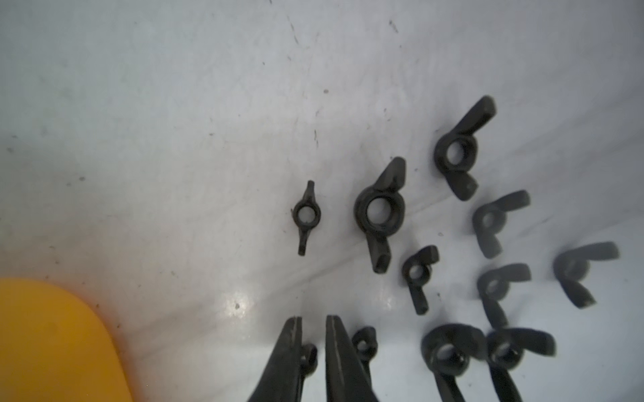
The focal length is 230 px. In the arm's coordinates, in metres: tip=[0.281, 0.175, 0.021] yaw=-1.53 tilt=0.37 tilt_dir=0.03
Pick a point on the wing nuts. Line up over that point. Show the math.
Wing nuts: at (380, 212)
Going straight down, the gripper lands at: (317, 317)
Error right in the picture ≈ 0.027 m
Error up in the picture ≈ 0.047 m
Picture right, in the arm's axes = (cos(yaw), sin(yaw)) = (cos(-1.53), sin(-1.53)) = (0.041, -0.999)
Picture up, in the arm's axes = (-sin(yaw), cos(yaw)) = (0.999, 0.041)
Move = error right × picture right + error up × picture up = 0.027 × (0.041, -0.999) + 0.047 × (0.999, 0.041) = (0.048, -0.025) m
Goal = tip + move = (0.281, 0.175) + (0.048, -0.025) = (0.329, 0.150) m
Distance to move = √(0.048² + (-0.025)²) = 0.054 m
Lined up before the move (within 0.02 m)? 0.054 ≥ 0.02, so no
